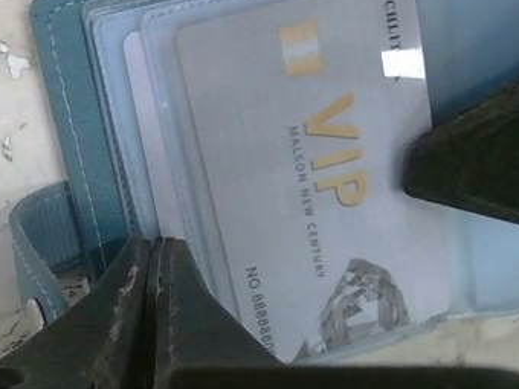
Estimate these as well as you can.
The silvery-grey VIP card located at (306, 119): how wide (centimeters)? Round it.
Best guess: 5 cm.
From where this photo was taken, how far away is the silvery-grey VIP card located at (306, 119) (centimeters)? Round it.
Around 15 cm.
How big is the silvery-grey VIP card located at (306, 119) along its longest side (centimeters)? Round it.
About 8 cm, I think.
